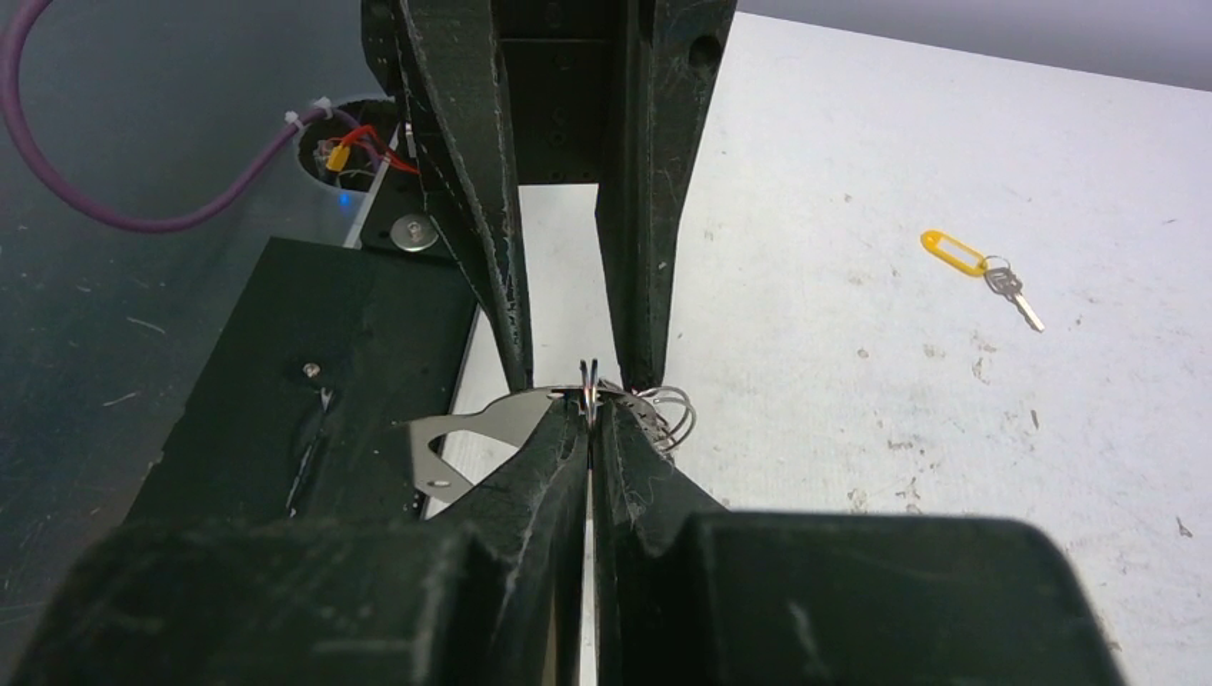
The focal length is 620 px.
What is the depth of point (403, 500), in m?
0.312
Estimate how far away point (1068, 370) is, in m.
0.399
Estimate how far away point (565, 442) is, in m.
0.115
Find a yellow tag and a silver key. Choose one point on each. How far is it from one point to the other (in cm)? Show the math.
Yellow tag: at (941, 243), depth ≈ 44.7 cm
Silver key: at (1004, 282), depth ≈ 43.4 cm
Difference across the image ≈ 4.8 cm
Depth difference = 44.7 − 43.4 = 1.3 cm
Total distance = √(difference across the image² + depth difference²) = √(4.8² + 1.3²) = 5.0 cm
